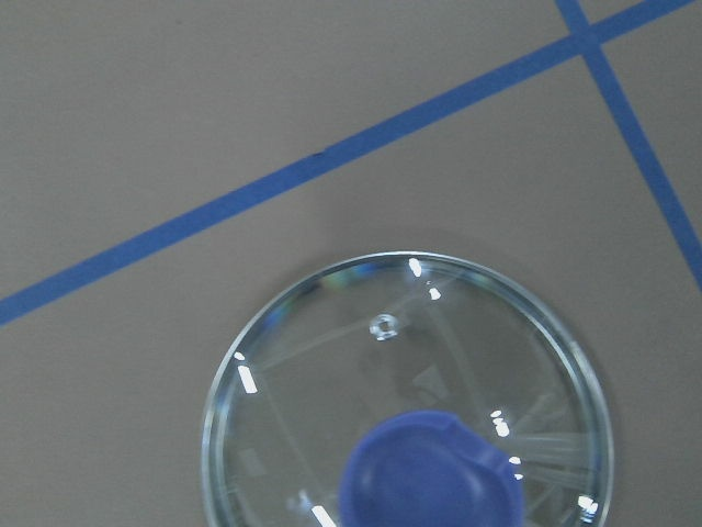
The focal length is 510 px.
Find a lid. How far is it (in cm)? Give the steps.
Location: (406, 390)
Endpoints: (211, 389), (599, 389)
Apparent size = 599 − 211 = 388 px
True size ≈ 17.3 cm
Depth = focal length × true size ÷ apparent size = 510 × 17.3 ÷ 388 = 22.7 cm
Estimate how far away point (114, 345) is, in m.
0.222
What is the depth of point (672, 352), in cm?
23.2
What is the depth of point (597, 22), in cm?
23.5
